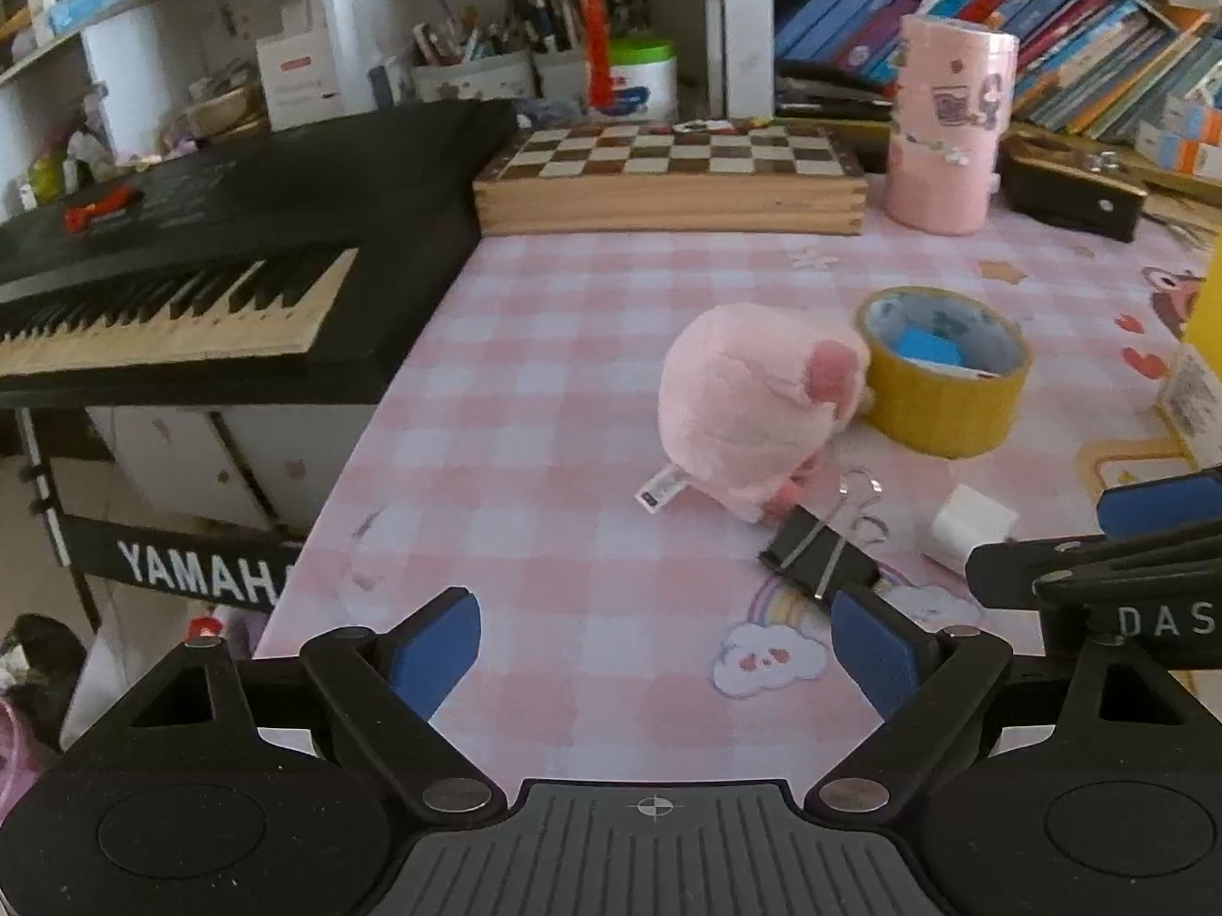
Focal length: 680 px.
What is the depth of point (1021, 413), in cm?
31.8
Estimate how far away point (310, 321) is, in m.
0.40
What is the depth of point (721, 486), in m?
0.26
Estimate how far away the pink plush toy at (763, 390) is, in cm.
26.4
